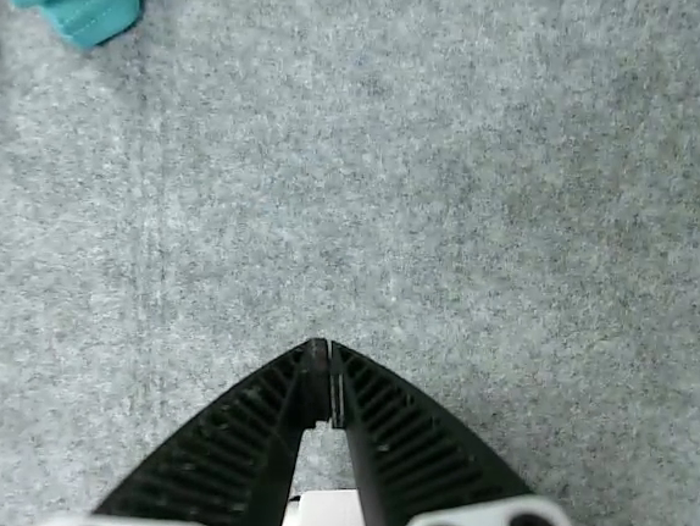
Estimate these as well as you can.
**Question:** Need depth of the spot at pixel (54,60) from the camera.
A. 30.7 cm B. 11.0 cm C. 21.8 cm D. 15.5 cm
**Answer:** C. 21.8 cm

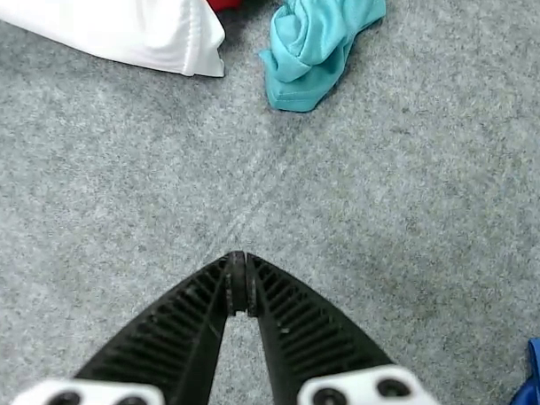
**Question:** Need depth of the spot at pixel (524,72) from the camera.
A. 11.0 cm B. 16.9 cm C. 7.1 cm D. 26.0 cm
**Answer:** D. 26.0 cm

